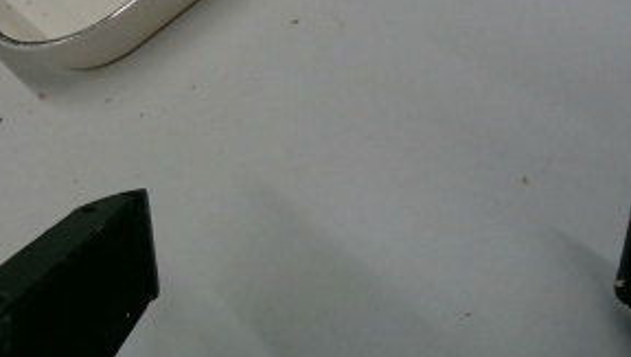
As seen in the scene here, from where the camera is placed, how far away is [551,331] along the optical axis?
0.315 ft

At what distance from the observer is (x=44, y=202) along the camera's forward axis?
0.142m

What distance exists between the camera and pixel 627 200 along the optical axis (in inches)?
4.19

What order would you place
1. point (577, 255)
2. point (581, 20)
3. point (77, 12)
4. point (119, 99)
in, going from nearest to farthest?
point (577, 255)
point (581, 20)
point (119, 99)
point (77, 12)

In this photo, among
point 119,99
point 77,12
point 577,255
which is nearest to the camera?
point 577,255

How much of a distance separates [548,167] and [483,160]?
16mm

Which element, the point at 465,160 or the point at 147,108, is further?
the point at 147,108

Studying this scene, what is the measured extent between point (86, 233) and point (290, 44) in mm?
102

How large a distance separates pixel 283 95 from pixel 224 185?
0.109 feet

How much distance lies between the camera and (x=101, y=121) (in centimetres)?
15.4

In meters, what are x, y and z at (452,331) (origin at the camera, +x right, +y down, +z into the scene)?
(0.029, 0.033, 0.100)

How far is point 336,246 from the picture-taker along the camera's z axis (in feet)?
0.380

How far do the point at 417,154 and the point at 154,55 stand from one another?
98mm

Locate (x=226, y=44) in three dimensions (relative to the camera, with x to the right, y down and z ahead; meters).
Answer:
(-0.030, -0.045, 0.161)

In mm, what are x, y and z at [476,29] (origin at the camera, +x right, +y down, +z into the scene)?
(49, -46, 142)

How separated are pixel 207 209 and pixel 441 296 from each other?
6.4 cm

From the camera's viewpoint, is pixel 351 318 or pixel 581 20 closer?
pixel 351 318

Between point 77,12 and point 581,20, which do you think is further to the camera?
point 77,12

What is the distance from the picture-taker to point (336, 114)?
0.137 m

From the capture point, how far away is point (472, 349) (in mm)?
98

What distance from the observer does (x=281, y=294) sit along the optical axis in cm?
11.3

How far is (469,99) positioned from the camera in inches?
5.11

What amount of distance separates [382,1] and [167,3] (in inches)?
2.84
